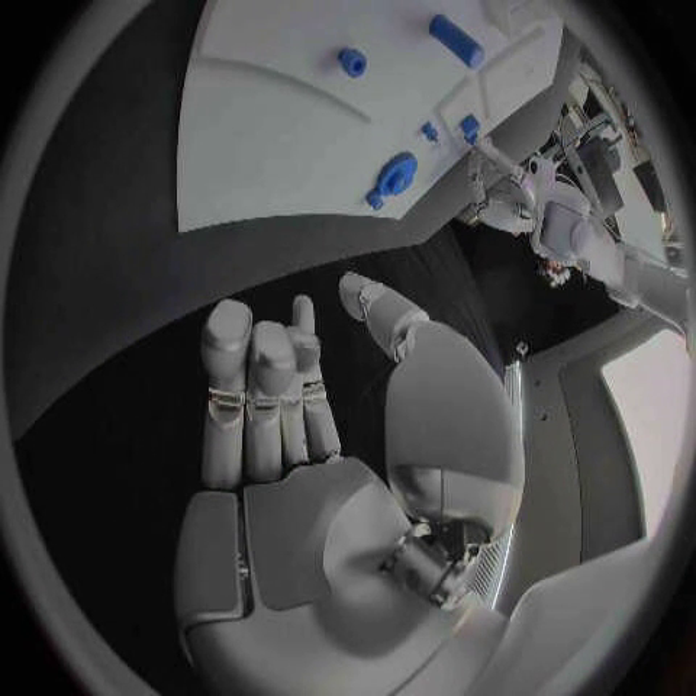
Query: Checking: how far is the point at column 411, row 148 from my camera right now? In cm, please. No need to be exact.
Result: I'd say 19 cm.
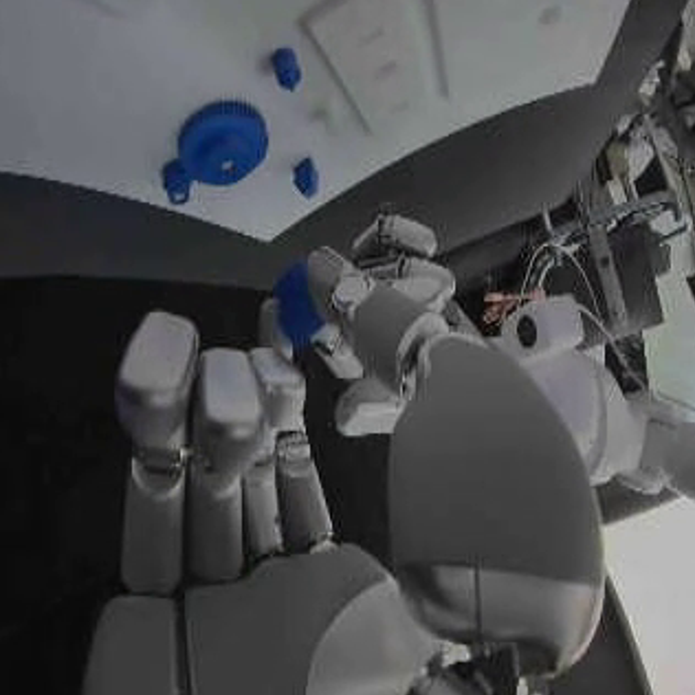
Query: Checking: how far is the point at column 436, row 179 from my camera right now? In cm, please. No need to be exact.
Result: I'd say 35 cm.
